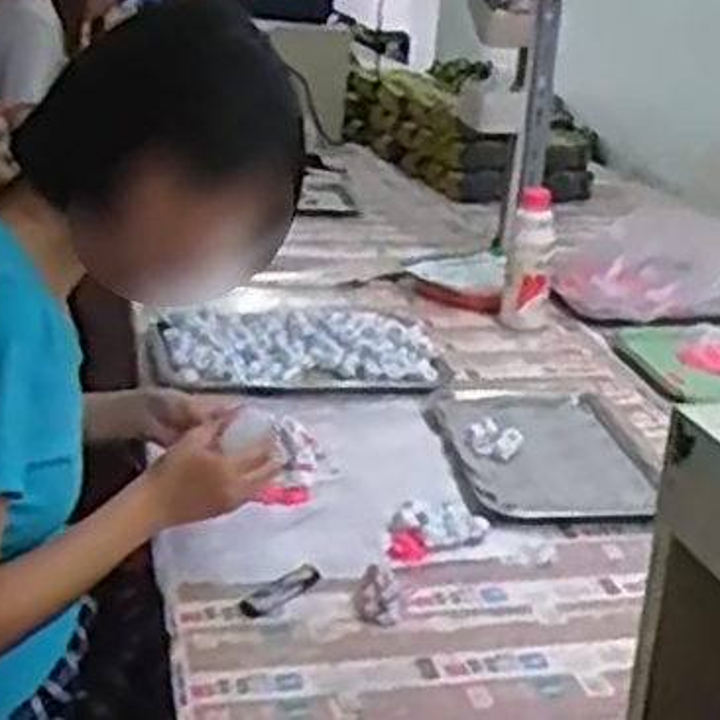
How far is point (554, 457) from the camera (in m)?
1.33
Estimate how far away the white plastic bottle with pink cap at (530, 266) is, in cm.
173.2
